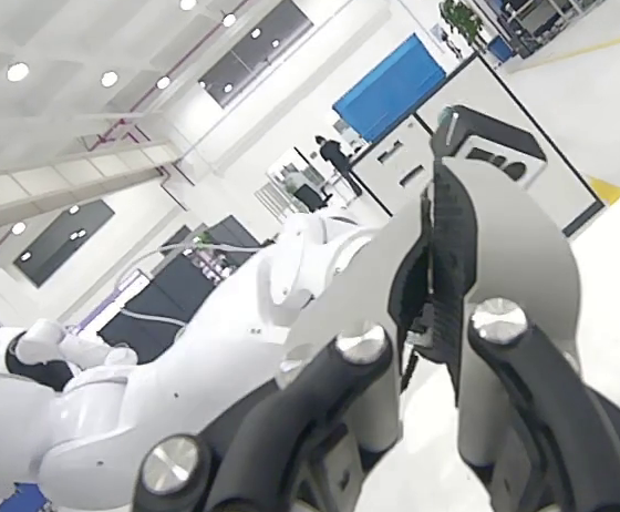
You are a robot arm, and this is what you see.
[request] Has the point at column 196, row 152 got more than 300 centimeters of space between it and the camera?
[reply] Yes.
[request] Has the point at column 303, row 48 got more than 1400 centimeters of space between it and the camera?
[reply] No.
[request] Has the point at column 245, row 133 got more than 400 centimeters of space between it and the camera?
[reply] Yes.
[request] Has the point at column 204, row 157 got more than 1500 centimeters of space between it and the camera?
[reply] No.
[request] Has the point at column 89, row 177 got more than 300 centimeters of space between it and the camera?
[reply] Yes.
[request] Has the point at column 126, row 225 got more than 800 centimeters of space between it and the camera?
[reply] No.
